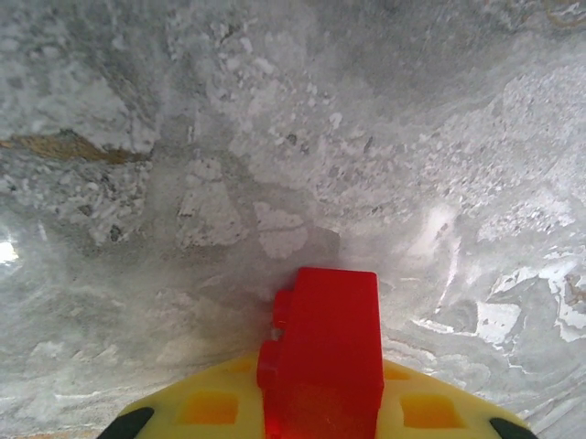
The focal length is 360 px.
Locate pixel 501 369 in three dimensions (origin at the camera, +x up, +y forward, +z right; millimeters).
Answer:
(-77, 182, 105)

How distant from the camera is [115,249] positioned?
0.226 ft

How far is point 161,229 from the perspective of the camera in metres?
0.071

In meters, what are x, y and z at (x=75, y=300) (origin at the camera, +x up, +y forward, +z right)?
(-0.016, 0.071, -0.044)

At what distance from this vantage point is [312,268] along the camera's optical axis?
91mm

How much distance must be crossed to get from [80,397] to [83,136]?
2.51 inches

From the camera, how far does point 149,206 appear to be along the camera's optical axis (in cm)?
6.7

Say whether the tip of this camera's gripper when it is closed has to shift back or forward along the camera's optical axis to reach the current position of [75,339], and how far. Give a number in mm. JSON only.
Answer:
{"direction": "back", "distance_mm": 17}

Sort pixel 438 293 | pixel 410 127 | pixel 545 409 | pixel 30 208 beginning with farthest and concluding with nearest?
1. pixel 545 409
2. pixel 438 293
3. pixel 410 127
4. pixel 30 208

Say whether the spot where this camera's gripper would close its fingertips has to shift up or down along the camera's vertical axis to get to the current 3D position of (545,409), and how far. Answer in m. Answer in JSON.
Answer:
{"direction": "down", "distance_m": 0.102}

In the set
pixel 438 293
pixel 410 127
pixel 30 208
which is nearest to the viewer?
pixel 30 208

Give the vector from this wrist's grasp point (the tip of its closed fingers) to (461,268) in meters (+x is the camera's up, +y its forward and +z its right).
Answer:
(0.019, 0.027, 0.053)

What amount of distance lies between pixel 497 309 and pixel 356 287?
0.094 metres

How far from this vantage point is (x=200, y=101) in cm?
6.1

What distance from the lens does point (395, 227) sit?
97 millimetres

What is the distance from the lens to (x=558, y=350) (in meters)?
0.204

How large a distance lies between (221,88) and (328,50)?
0.021 metres

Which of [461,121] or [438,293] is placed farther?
[438,293]

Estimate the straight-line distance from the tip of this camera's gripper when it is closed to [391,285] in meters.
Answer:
0.035

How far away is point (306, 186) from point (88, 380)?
0.067 metres

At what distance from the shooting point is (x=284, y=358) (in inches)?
2.64

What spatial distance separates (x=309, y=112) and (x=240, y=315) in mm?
52

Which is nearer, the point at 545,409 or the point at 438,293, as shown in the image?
the point at 438,293

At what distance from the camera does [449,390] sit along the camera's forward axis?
6.2 centimetres

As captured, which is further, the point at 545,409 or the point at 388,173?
the point at 545,409

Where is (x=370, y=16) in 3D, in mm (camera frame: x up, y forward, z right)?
(37, 65, 13)

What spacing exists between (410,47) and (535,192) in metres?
0.074
